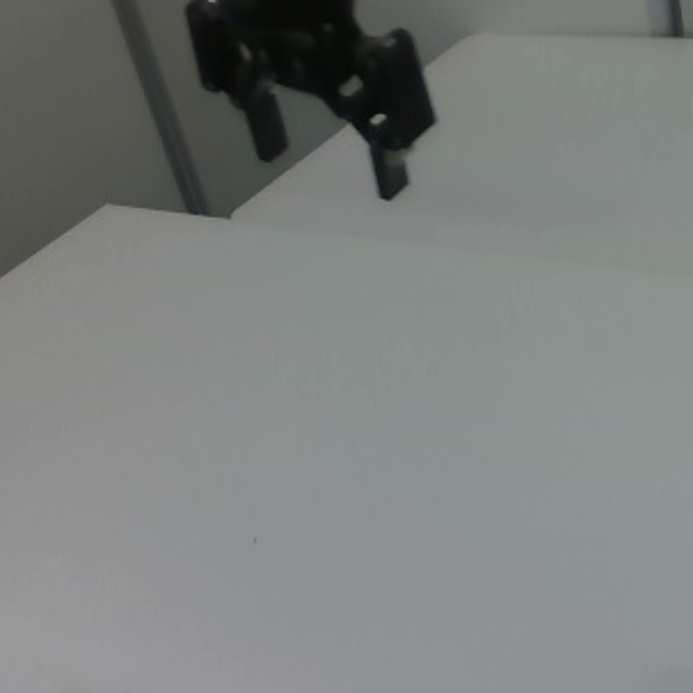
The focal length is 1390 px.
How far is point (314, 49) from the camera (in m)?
0.750
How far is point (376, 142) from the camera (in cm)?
77.1
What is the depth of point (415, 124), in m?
0.762
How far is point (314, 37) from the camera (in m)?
0.745
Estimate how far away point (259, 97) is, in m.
0.821
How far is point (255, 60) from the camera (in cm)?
77.0
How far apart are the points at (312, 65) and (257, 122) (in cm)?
8.7
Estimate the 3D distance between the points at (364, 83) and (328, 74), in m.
0.028
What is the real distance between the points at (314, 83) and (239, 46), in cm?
8.5
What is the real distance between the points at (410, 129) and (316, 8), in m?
0.082
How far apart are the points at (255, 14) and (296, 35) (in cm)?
3.6
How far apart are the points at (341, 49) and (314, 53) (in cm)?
2.0
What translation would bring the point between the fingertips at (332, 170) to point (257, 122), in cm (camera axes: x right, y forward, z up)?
-4.4, -0.5, 2.8
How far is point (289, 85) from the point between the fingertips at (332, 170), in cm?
6.5
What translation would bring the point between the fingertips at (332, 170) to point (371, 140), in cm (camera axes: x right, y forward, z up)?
3.1, -5.7, 1.0
